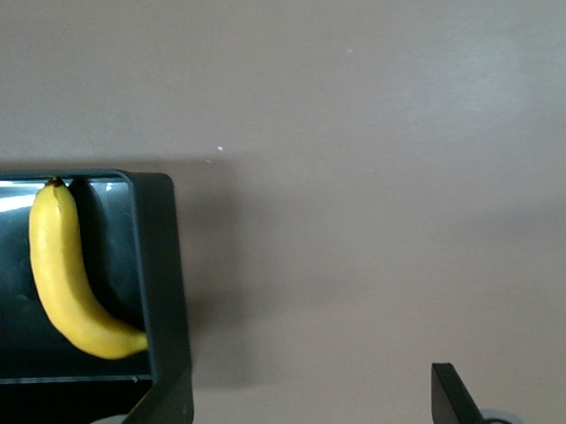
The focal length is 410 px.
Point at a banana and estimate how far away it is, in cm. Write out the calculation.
Position in the image: (76, 313)
Opposite edges: (32, 205), (115, 359)
Size in the image = √((115 - 32)² + (359 - 205)²) = 175 px
Physical size ≈ 16.4 cm
Depth = focal length · physical size / size in the image = 410 · 16.4 / 175 = 38.4 cm
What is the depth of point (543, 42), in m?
0.38
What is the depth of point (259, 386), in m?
0.44
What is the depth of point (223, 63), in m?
0.38
